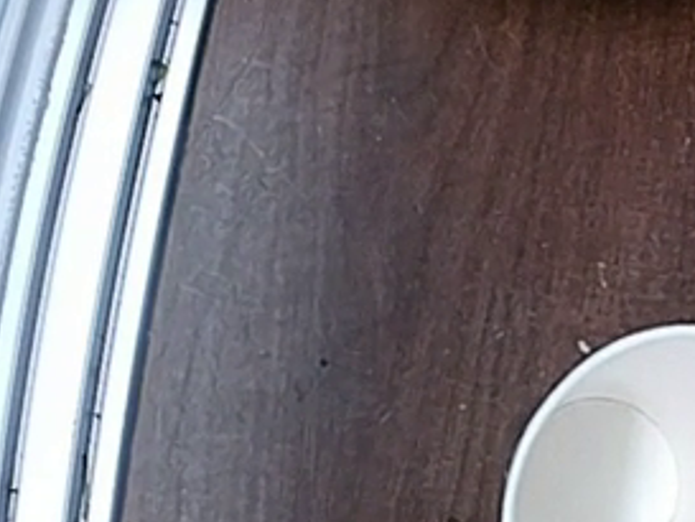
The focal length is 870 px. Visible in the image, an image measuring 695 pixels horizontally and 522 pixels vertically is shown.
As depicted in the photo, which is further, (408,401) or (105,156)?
(105,156)

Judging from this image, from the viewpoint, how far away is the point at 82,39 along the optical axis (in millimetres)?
330

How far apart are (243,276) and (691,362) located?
165 millimetres

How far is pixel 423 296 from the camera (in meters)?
0.302

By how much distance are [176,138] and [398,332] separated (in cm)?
11.0

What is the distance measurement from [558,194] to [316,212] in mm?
87

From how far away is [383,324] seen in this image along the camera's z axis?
30.2 centimetres

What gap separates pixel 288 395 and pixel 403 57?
0.132 meters

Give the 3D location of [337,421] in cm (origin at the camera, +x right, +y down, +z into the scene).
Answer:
(-0.4, 5.6, 29.6)

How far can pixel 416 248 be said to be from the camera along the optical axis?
30.6 cm

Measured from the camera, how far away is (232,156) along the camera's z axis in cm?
31.7

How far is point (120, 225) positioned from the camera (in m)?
0.315

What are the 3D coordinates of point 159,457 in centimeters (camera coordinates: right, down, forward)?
(-6.8, 6.9, 29.8)

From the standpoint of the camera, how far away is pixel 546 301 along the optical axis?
299 millimetres

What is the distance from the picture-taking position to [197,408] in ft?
0.987

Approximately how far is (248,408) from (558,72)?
169mm

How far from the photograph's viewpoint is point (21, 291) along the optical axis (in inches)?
12.27

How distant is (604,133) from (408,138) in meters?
0.073

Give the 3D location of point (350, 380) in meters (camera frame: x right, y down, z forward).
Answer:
(0.001, 0.042, 0.299)
